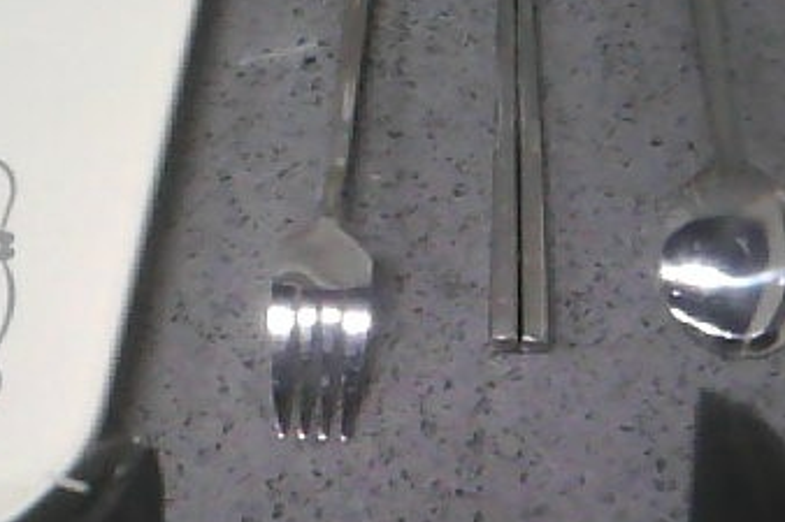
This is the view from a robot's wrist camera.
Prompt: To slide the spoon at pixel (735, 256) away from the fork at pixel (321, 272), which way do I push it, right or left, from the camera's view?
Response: right

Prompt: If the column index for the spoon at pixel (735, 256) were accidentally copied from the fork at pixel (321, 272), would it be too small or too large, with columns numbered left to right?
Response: too small

